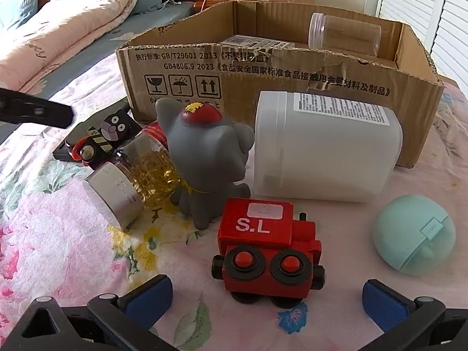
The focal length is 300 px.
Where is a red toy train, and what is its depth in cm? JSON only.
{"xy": [270, 252], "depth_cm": 13.8}
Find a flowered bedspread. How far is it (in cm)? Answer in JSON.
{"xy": [33, 234], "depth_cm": 16.8}
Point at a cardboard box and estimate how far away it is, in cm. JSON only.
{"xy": [180, 61], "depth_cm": 18.9}
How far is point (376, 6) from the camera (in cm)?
112.1
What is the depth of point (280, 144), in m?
0.156
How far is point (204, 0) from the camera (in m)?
0.909
